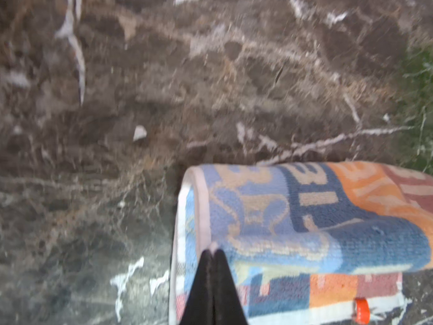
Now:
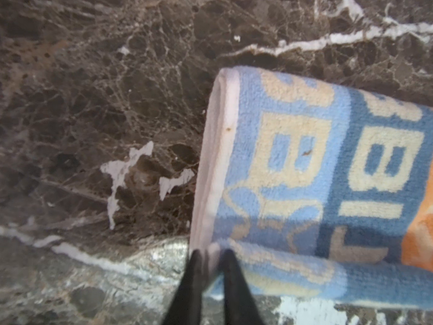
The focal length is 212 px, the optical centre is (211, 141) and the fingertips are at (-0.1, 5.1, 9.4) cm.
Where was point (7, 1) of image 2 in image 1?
[48, 192]
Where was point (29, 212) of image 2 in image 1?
[63, 321]
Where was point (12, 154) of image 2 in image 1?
[52, 284]
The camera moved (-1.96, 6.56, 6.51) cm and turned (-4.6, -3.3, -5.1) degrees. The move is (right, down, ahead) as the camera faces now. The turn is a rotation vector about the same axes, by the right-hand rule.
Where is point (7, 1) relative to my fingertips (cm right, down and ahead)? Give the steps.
Same point in image 1: (48, 192)
Lens distortion: small, but non-square pixels can throw off triangulation
Depth by eye ≈ 8.9 cm
Right of the camera ≈ -8.6 cm
Down from the camera ≈ -5.5 cm
Offset = (right, down, depth) - fingertips = (-8.6, -5.5, 8.9) - (-0.1, 5.1, 9.4) = (-8.5, -10.6, -0.5) cm
Between the fingers? no
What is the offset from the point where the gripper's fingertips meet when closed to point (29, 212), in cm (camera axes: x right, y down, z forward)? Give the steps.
Same point in image 1: (63, 321)
Lens distortion: small, but non-square pixels can throw off triangulation
Depth by eye ≈ 9.9 cm
Right of the camera ≈ -8.5 cm
Down from the camera ≈ 3.1 cm
Offset = (right, down, depth) - fingertips = (-8.5, 3.1, 9.9) - (-0.1, 5.1, 9.4) = (-8.4, -2.0, 0.5) cm
Between the fingers? no
